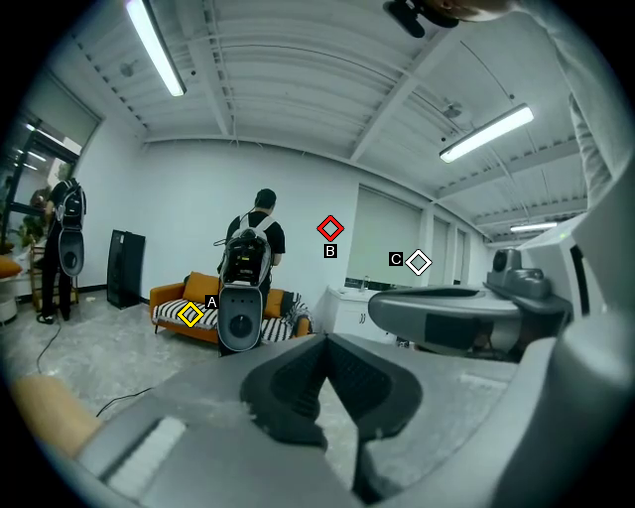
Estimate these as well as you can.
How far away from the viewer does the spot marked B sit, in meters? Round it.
2.0 m.
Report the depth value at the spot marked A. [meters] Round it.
1.1 m.
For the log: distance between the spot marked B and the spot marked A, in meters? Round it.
1.9 m.
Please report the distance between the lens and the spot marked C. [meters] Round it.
2.6 m.
